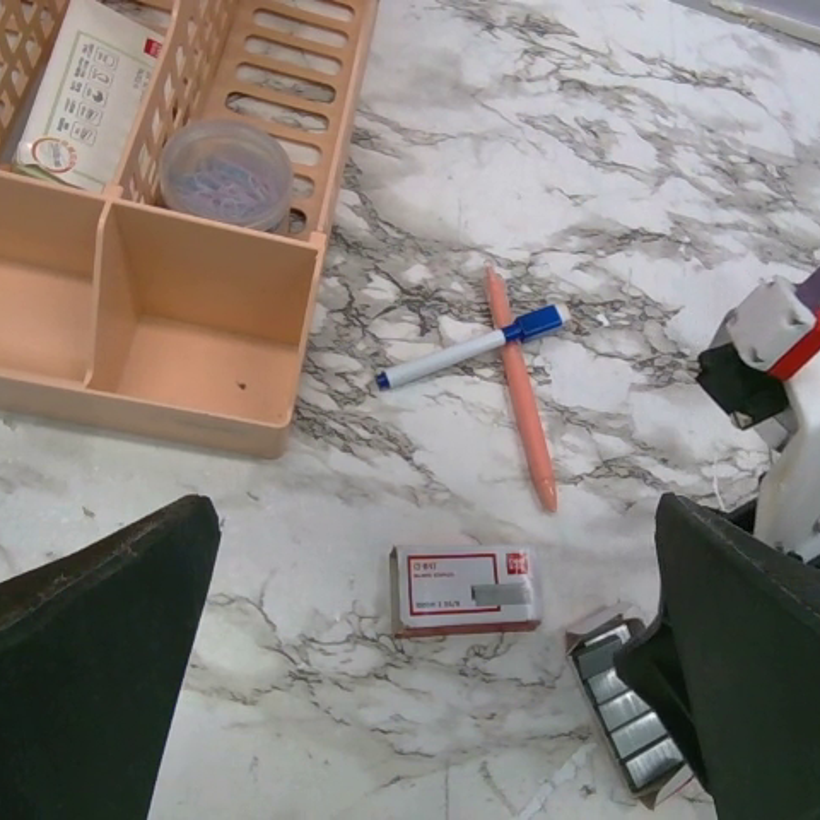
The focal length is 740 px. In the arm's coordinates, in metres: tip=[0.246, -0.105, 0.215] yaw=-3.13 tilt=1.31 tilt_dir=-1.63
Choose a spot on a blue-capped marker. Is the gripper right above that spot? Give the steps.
Blue-capped marker: at (465, 351)
Going straight down, the gripper lands at: (322, 644)
Error right in the picture ≈ 0.061 m
Error up in the picture ≈ 0.148 m
Picture right, in the arm's axes = (cos(yaw), sin(yaw)) = (cos(-3.13), sin(-3.13)) = (-1.000, -0.012)
Picture up, in the arm's axes = (-sin(yaw), cos(yaw)) = (0.012, -1.000)
Move = error right × picture right + error up × picture up = 0.061 × (-1.000, -0.012) + 0.148 × (0.012, -1.000) = (-0.059, -0.149) m
New position = tip + move = (0.246, -0.105) + (-0.059, -0.149) = (0.187, -0.254) m
Distance to move = √((-0.059)² + (-0.149)²) = 0.160 m
Lined up (within 0.02 m)? 0.160 ≥ 0.02, so no
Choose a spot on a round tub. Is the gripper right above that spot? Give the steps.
Round tub: at (226, 171)
Going straight down, the gripper lands at: (322, 644)
Error right in the picture ≈ -0.068 m
Error up in the picture ≈ 0.205 m
Picture right, in the arm's axes = (cos(yaw), sin(yaw)) = (cos(-3.13), sin(-3.13)) = (-1.000, -0.012)
Picture up, in the arm's axes = (-sin(yaw), cos(yaw)) = (0.012, -1.000)
Move = error right × picture right + error up × picture up = -0.068 × (-1.000, -0.012) + 0.205 × (0.012, -1.000) = (0.070, -0.204) m
New position = tip + move = (0.246, -0.105) + (0.070, -0.204) = (0.316, -0.309) m
Distance to move = √(0.070² + (-0.204)²) = 0.216 m
Lined up (within 0.02 m)? 0.216 ≥ 0.02, so no
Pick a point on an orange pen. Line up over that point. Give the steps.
Orange pen: at (520, 393)
Going straight down, the gripper lands at: (322, 644)
Error right in the picture ≈ 0.092 m
Error up in the picture ≈ 0.130 m
Picture right, in the arm's axes = (cos(yaw), sin(yaw)) = (cos(-3.13), sin(-3.13)) = (-1.000, -0.012)
Picture up, in the arm's axes = (-sin(yaw), cos(yaw)) = (0.012, -1.000)
Move = error right × picture right + error up × picture up = 0.092 × (-1.000, -0.012) + 0.130 × (0.012, -1.000) = (-0.090, -0.131) m
New position = tip + move = (0.246, -0.105) + (-0.090, -0.131) = (0.156, -0.236) m
Distance to move = √((-0.090)² + (-0.131)²) = 0.159 m
Lined up before moving (within 0.02 m)? 0.159 ≥ 0.02, so no
